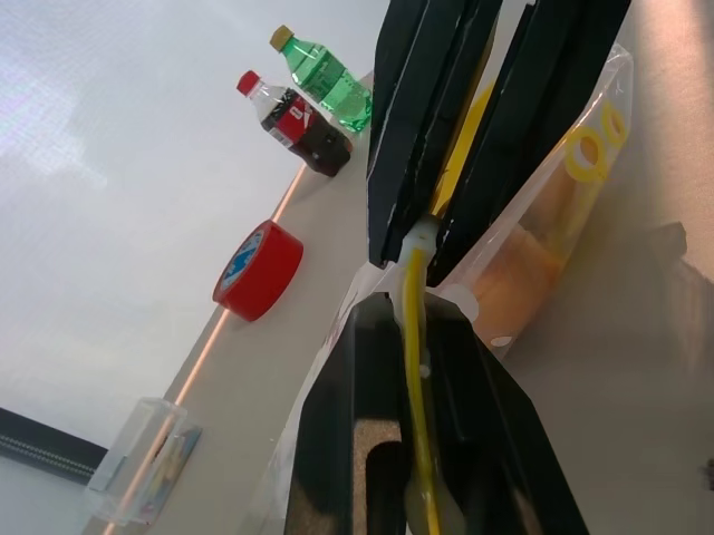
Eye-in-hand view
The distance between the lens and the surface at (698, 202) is 14 centimetres.
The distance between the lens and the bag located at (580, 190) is 16 centimetres.
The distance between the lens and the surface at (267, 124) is 51 centimetres.
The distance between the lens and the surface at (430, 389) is 7 centimetres.
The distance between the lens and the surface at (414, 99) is 7 centimetres.
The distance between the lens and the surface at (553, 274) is 15 centimetres.
